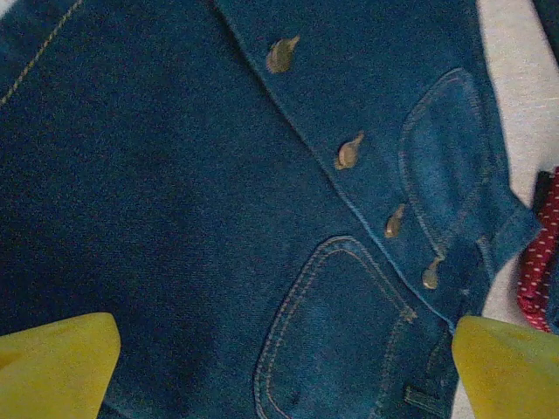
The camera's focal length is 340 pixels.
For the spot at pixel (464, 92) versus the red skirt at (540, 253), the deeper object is the red skirt at (540, 253).
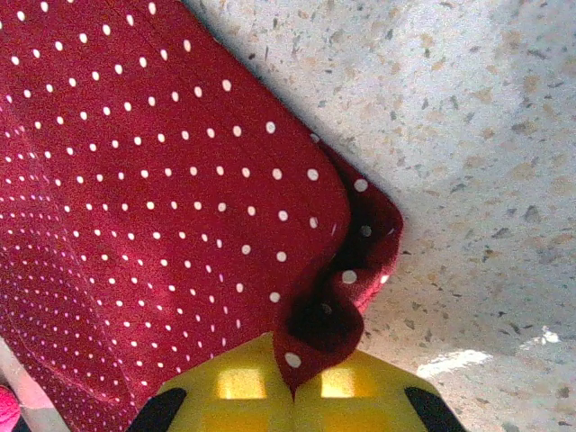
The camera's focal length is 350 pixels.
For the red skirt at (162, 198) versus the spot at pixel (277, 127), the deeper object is the red skirt at (162, 198).
